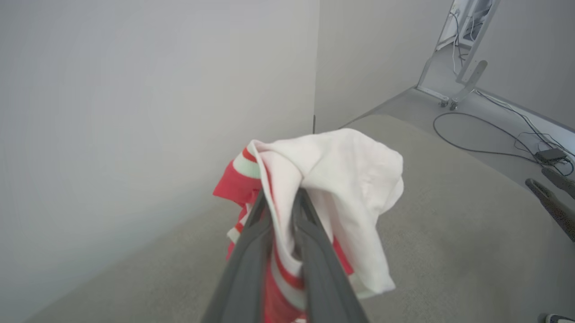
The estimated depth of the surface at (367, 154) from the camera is 119mm.
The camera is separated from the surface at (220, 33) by 419mm.
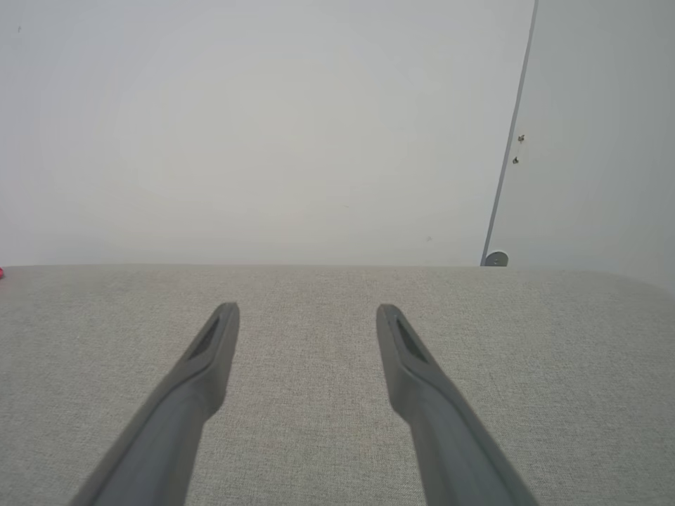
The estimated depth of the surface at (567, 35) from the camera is 529mm.
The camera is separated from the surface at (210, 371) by 81mm.
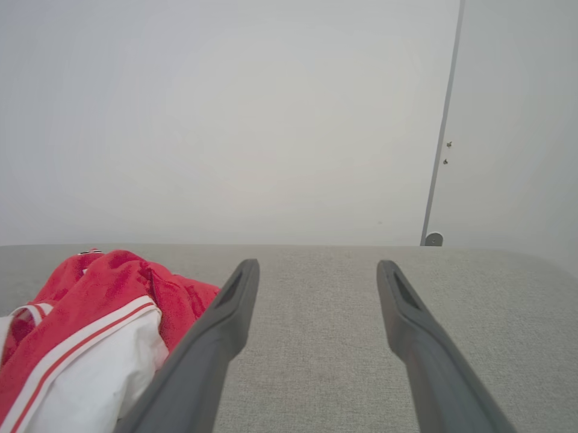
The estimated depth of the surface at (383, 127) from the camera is 565mm.
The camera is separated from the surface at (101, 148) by 643mm.
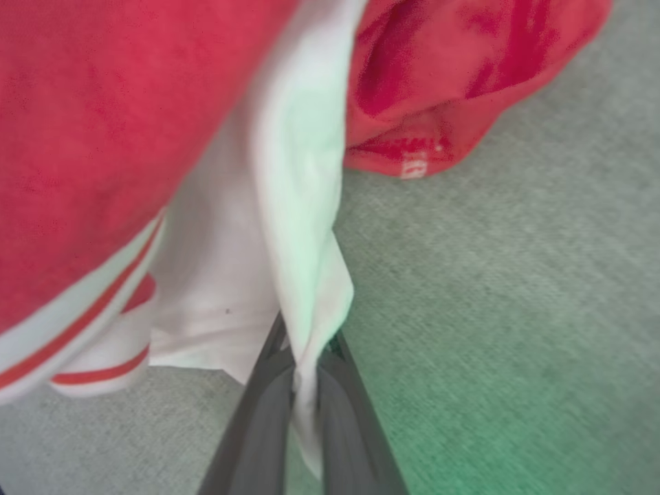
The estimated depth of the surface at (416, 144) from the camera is 93mm.
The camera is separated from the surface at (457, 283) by 95mm.
